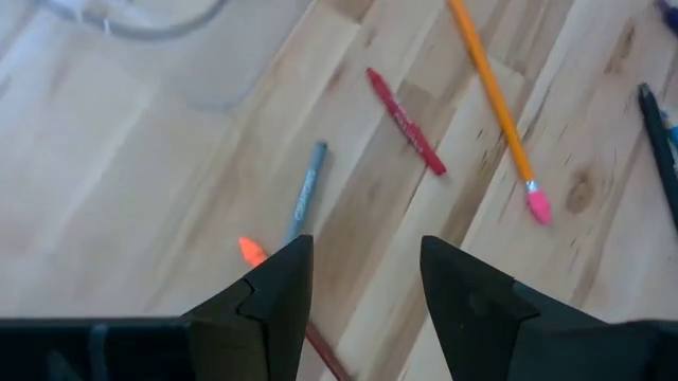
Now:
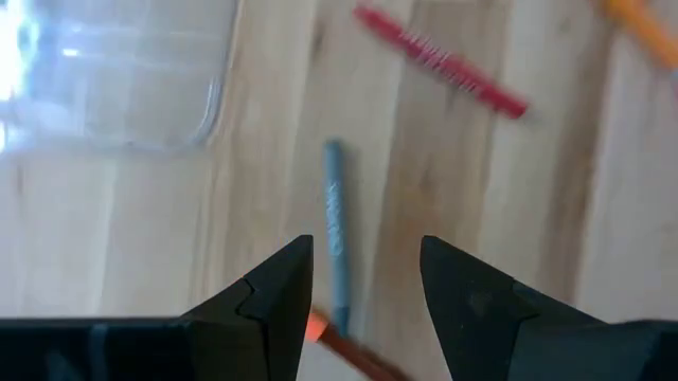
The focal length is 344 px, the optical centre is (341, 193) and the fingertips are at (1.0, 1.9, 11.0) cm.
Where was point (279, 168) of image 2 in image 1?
[277, 147]
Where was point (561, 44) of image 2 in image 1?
[476, 143]
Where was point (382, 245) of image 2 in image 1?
[330, 224]
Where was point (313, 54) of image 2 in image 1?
[329, 85]
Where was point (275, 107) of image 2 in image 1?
[291, 106]
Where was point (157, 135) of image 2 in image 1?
[197, 90]
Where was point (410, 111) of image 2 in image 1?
[378, 145]
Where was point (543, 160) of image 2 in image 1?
[445, 206]
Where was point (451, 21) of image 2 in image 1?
[421, 102]
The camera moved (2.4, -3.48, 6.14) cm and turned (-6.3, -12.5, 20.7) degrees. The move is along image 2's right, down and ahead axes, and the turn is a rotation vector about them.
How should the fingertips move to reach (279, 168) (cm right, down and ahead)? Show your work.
Match in image 1: (277, 147)
Lens distortion: small
Corrected for the turn = (277, 147) rotated by (6.3, 12.5, -20.7) degrees = (332, 122)
Shift in x = 332 - 279 = 53 px
Pixels from centre = 332 - 341 = -9 px
Depth = (focal length × move right - pixels from centre × move ahead) / shift = (344 × 2.4 - (-9) × 6.14) / 53 = (825.6 - (-55.26)) / 53 = 880.86 / 53 = 16.6 cm
Right of the camera = (x - centre x) × depth / focal length = (279 - 341) × 16.6 / 344 = -3.0 cm
Down from the camera = (y - centre y) × depth / focal length = (168 - 193) × 16.6 / 344 = -1.2 cm
From the fingertips = (right, down, depth) - fingertips = (-3.0, -1.2, 16.6) - (1.0, 1.9, 11.0) = (-4.0, -3.1, 5.6) cm
Between the fingers? no
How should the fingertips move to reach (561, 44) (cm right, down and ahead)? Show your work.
Match in image 1: (476, 143)
Lens distortion: small, but the parallax is too slight for a reliable depth
Estimated depth ≈ 14.8 cm
Right of the camera ≈ 9.6 cm
Down from the camera ≈ -6.5 cm
From the fingertips = (right, down, depth) - fingertips = (9.6, -6.5, 14.8) - (1.0, 1.9, 11.0) = (8.6, -8.4, 3.8) cm
Between the fingers? no
